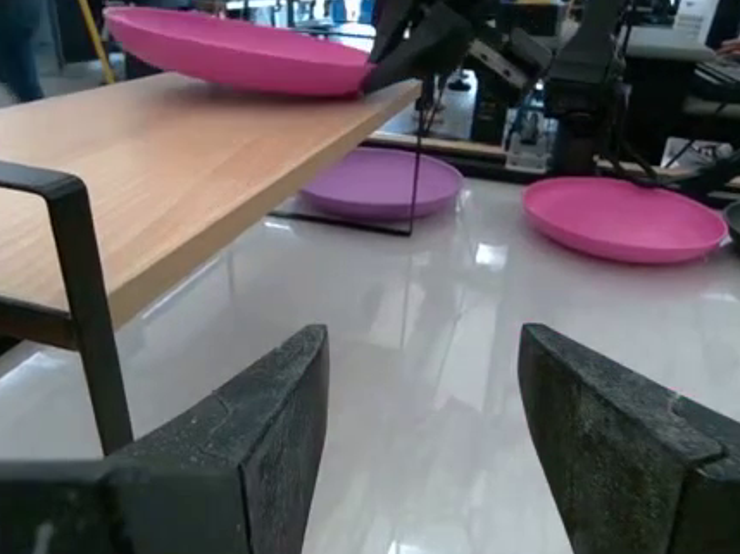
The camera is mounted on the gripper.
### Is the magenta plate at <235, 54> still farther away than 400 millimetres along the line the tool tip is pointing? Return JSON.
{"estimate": false}

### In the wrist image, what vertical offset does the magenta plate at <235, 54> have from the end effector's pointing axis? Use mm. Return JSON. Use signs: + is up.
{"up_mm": 58}

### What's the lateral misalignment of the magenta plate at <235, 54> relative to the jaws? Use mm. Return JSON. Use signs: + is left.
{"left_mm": 94}

